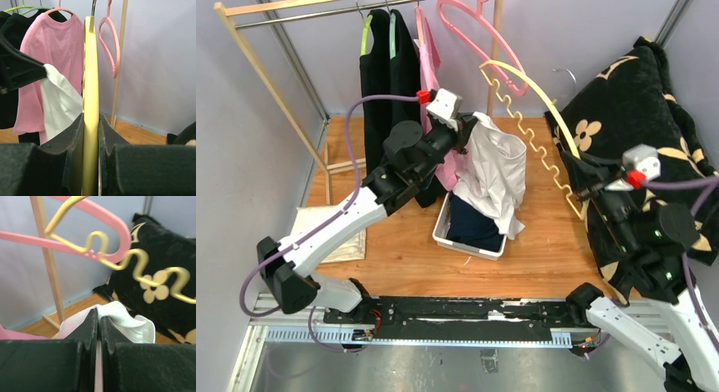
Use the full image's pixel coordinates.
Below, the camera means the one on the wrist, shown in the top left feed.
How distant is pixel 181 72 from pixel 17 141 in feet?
2.45

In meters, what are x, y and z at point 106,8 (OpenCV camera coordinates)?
(0.036, -0.369, 0.651)

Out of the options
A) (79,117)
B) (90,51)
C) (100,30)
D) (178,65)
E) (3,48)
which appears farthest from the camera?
(100,30)

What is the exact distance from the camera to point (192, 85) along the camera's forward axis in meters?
0.63

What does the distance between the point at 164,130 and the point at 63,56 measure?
58.9 cm

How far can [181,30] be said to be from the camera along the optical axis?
0.56 m

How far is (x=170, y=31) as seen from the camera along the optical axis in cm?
57.6

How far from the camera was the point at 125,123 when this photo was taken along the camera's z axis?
32.60 inches

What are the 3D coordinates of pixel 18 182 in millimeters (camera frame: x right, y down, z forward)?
(-15, 16, 30)

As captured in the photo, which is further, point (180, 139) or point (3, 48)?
point (180, 139)

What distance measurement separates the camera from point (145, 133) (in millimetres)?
770

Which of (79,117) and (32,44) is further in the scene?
(32,44)

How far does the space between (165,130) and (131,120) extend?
0.567 feet

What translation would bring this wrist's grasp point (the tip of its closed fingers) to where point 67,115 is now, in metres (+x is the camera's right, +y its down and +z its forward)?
(-0.060, 0.017, 0.189)

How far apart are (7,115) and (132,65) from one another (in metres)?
0.52

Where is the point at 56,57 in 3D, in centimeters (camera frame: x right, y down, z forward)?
(-13.3, -13.0, 50.9)

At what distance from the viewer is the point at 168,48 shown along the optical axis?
60.5 cm

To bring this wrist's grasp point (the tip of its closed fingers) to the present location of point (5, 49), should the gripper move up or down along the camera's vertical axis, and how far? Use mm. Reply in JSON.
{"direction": "up", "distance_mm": 99}

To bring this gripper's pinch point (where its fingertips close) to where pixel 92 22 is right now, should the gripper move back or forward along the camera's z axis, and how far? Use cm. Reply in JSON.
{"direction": "forward", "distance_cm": 2.2}

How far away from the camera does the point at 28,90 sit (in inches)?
15.30

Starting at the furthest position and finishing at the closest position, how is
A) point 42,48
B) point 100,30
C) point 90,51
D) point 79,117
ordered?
point 100,30
point 42,48
point 90,51
point 79,117

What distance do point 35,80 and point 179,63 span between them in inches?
21.31

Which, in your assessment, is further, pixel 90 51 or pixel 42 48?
pixel 42 48

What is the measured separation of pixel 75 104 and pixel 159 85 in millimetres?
481

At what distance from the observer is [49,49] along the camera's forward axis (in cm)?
46.5

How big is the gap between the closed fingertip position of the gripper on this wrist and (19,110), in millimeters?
288

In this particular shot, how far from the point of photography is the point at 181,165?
0.103 ft
